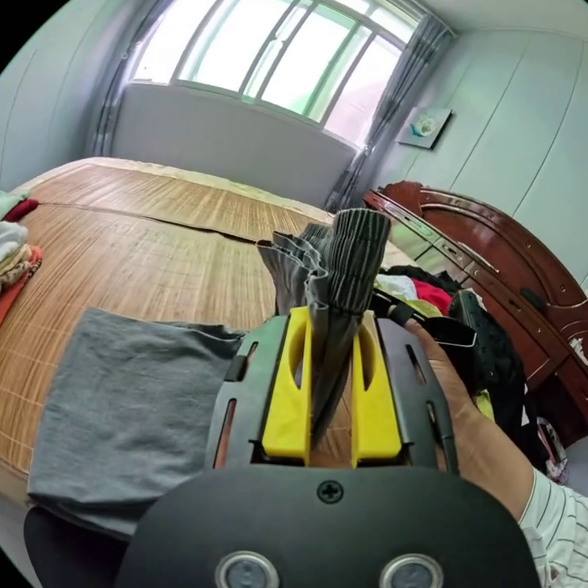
1. How far does point (203, 139) lie from the point of view of this shot? Spell it out.
One hundred ninety-seven centimetres
2. Find the distance between point (153, 365) and the camera. Spell it out.
Thirty-three centimetres
3. Which is the far one, point (497, 160) or point (142, 444)?
Point (497, 160)
